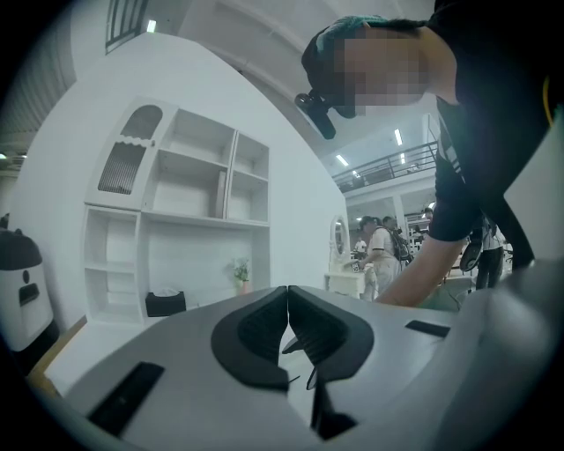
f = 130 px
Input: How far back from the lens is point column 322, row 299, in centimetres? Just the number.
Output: 7
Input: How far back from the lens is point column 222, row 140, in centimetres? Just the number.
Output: 84
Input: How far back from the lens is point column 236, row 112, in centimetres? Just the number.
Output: 103
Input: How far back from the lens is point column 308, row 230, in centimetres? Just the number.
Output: 151
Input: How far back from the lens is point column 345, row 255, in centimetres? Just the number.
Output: 207
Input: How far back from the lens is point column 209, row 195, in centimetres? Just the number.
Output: 81
